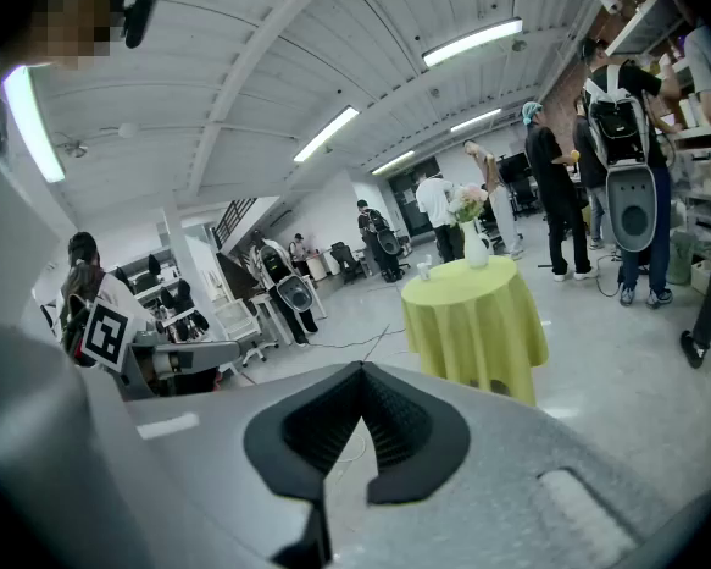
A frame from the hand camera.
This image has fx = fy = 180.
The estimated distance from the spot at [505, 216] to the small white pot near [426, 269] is 193 centimetres.
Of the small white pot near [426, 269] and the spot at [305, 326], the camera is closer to the small white pot near [426, 269].
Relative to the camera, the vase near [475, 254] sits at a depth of 68 centimetres.
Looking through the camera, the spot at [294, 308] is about 210 centimetres away.
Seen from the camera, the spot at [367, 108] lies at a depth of 219 centimetres.
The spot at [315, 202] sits 484 centimetres from the camera.
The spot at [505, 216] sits 178 centimetres from the camera.
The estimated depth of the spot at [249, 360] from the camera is 242 centimetres.
